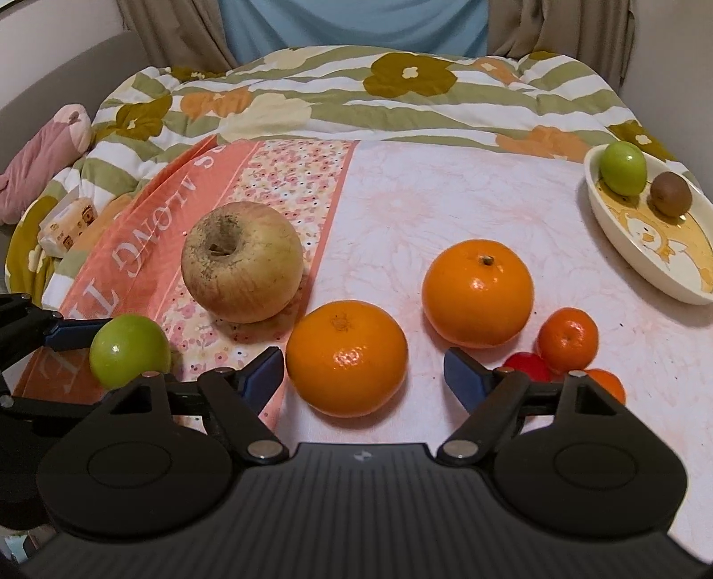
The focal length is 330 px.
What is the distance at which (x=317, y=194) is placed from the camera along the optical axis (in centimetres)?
27.5

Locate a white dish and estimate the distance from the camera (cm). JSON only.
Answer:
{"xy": [633, 254], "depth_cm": 17.8}

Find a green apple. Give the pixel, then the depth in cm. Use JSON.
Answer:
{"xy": [622, 168], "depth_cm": 21.9}

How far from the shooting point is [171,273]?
9.18 inches

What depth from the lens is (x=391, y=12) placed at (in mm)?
1070

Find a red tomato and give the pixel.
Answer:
(527, 364)

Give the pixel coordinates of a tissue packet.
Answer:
[66,224]

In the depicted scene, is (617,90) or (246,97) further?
(617,90)

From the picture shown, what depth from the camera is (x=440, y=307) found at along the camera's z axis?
16.3 cm

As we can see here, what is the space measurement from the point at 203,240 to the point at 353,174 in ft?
0.526

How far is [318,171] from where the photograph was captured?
0.297 meters

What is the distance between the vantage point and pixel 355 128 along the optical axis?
693 millimetres

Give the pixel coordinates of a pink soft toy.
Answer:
(40, 164)

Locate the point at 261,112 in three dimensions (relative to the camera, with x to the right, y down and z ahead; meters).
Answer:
(-0.262, -0.425, 0.777)

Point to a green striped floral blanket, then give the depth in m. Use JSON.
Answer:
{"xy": [357, 101], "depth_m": 0.758}

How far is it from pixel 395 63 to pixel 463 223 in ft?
2.702

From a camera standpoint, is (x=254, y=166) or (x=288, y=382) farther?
(x=254, y=166)

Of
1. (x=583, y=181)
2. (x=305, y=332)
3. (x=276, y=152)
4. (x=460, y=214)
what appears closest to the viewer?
(x=305, y=332)

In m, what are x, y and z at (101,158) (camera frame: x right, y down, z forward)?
(-0.682, -0.303, 0.637)

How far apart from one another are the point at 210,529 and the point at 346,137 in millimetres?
726

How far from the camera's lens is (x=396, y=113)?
27.65 inches

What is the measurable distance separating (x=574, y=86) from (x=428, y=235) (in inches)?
39.49

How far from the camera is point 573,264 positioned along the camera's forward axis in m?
0.208
